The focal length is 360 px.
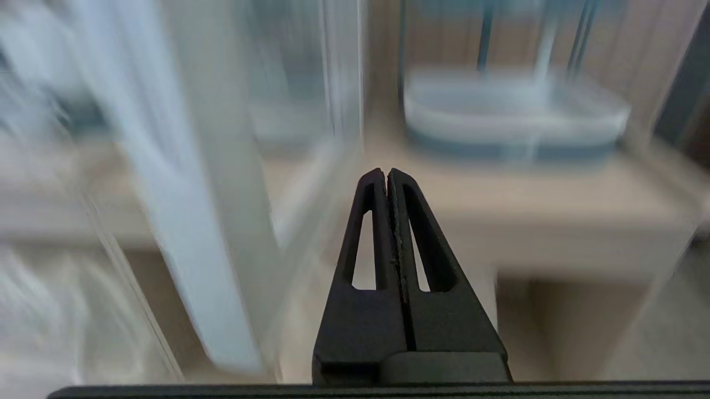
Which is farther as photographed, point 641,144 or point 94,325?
point 94,325

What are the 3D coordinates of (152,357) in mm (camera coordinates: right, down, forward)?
(-461, 359, 811)

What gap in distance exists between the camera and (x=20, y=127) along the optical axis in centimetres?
64.8

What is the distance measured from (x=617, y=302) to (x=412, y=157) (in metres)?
0.417

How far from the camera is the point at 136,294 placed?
0.659 m

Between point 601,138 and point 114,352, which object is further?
point 114,352

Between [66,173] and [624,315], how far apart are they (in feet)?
2.914

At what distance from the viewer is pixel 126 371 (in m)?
0.809

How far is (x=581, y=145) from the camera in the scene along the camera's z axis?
1.704 feet

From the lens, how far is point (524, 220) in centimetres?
44.8

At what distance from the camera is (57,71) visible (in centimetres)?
81.4

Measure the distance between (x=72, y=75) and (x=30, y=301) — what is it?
21.37 inches

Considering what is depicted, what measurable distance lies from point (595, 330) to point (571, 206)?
1.110ft

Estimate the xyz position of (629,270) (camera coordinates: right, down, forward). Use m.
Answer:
(0.371, 0.097, 0.487)

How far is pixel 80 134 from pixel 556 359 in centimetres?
109.9

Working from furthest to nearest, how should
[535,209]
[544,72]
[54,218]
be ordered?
[544,72], [54,218], [535,209]

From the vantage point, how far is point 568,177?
52.3cm

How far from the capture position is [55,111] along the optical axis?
2.182 ft

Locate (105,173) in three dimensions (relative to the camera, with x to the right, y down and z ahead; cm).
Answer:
(-39.3, -4.0, 56.2)

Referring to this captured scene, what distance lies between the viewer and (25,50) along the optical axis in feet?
2.584

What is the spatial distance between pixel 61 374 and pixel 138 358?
0.198 m

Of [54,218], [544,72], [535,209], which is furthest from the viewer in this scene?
[544,72]
